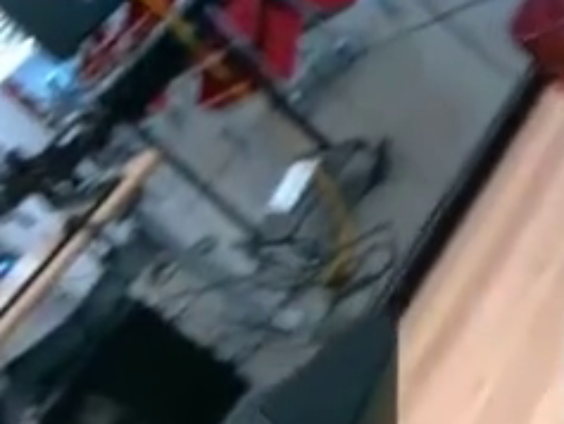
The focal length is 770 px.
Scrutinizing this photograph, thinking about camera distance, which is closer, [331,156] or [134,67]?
[134,67]

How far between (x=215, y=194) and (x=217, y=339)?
2.188 feet

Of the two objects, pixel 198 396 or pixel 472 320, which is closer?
pixel 472 320

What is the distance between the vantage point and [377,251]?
2.837 metres

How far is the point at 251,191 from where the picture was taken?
382.3 centimetres

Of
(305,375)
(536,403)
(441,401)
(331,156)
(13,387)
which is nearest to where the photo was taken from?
(305,375)

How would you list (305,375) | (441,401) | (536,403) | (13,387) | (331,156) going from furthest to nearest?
(331,156), (13,387), (441,401), (536,403), (305,375)

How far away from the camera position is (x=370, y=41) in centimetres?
428.7

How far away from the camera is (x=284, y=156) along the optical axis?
3.919 meters

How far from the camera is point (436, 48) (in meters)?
3.914

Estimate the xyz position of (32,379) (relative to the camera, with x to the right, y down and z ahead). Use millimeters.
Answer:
(-765, 527, 2584)

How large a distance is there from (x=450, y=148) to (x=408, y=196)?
258mm

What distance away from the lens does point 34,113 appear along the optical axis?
364.7 cm

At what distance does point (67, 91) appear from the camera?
11.512 feet

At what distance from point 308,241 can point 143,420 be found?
104.3 centimetres

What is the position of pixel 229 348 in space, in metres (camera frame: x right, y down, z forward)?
(-0.191, 0.541, 3.129)

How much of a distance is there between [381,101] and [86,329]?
6.450 ft

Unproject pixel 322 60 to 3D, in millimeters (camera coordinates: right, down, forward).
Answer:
(226, -789, 4056)

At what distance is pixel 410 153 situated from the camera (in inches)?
127.73

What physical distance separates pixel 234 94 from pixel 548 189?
11.094 ft

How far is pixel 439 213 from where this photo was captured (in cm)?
62.8

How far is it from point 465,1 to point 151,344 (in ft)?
7.817
